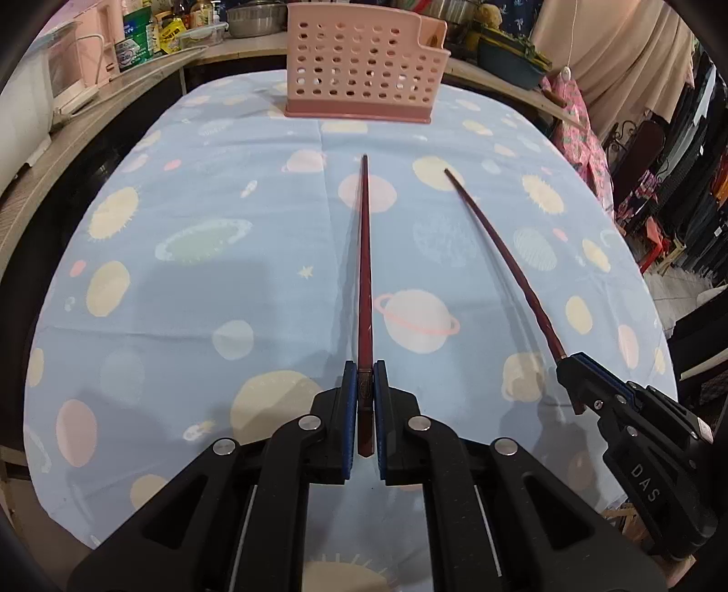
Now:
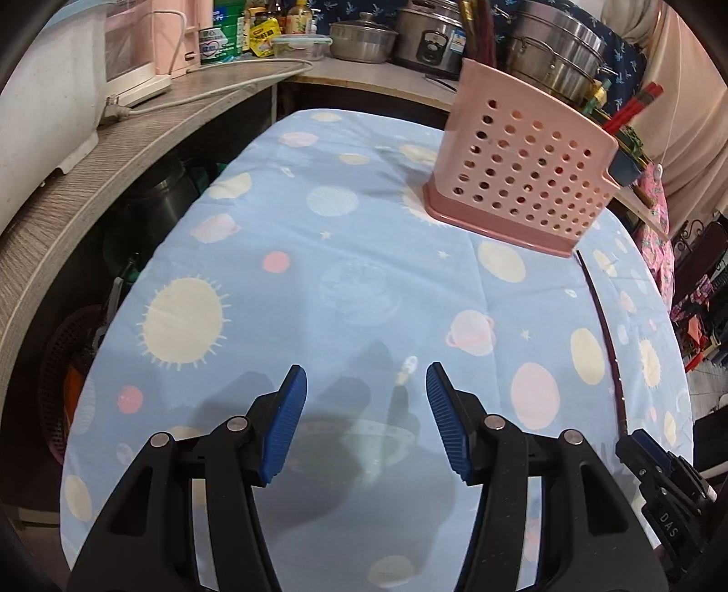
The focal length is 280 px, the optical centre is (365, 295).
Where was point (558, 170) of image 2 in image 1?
[373, 50]
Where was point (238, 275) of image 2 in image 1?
[149, 179]
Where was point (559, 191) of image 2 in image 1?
[383, 67]
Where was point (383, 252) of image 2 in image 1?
[244, 141]
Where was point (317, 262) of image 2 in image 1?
[198, 157]
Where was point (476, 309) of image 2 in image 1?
[312, 154]
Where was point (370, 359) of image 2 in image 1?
[225, 192]
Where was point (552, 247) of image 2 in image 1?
[403, 115]
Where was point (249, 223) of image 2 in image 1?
[158, 154]
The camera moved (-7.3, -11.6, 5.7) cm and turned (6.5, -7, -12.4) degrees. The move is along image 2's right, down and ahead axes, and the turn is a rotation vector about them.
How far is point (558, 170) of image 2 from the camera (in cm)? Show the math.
In image 1: (373, 50)
Lens distortion: too large to triangulate
Estimated depth ≈ 17.7 cm
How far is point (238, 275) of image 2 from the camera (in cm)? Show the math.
In image 1: (149, 179)
Lens distortion: too large to triangulate
Estimated depth ≈ 17.6 cm
